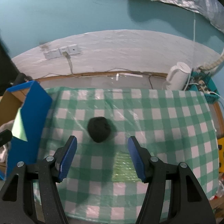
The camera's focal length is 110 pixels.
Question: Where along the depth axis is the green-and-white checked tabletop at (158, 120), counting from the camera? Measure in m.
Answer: Approximately 0.306m

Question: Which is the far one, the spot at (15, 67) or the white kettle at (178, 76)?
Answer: The spot at (15, 67)

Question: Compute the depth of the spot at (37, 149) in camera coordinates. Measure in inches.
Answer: Approximately 10.1in

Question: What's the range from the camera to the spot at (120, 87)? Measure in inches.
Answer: Approximately 33.5in

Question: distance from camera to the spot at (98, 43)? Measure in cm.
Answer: Approximately 65.6cm

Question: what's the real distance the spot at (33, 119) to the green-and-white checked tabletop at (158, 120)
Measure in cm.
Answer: Approximately 37.8cm

